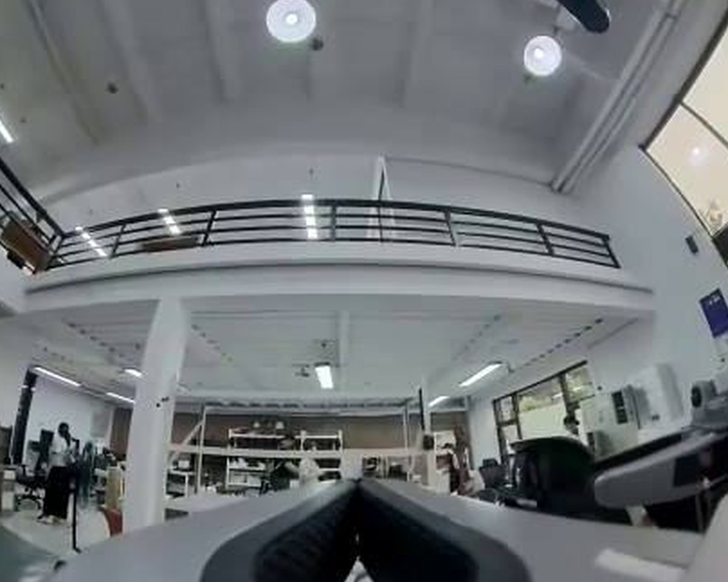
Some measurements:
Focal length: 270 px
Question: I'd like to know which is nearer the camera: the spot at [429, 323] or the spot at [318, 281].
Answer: the spot at [318, 281]

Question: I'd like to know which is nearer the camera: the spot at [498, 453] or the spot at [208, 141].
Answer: the spot at [208, 141]

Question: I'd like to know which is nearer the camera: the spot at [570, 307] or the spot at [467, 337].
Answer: the spot at [570, 307]

